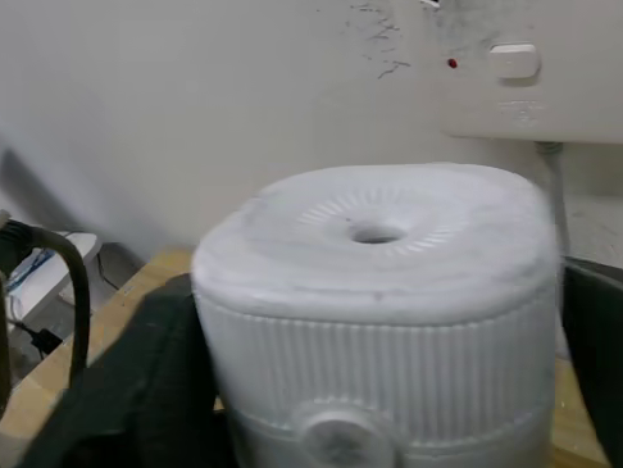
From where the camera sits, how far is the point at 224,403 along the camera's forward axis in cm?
7.9

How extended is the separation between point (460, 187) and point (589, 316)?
33 mm

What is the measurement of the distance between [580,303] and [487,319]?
32 millimetres

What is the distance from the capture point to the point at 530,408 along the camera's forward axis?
0.223ft

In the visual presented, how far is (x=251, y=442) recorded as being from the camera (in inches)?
3.01

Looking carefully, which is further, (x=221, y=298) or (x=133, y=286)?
(x=133, y=286)

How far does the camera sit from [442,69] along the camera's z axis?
184 millimetres

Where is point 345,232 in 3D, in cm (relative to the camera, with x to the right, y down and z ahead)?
(0.6, 0.0, 8.7)

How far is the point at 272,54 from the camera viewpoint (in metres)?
0.281

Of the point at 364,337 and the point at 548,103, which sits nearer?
the point at 364,337

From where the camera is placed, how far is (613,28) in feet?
0.452

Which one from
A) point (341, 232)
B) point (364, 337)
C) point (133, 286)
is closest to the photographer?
point (364, 337)

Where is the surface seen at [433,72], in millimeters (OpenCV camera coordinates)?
(47, -62, 188)

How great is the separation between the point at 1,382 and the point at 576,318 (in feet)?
0.386

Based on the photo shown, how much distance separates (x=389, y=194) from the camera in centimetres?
10.0

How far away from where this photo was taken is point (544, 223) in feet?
0.249

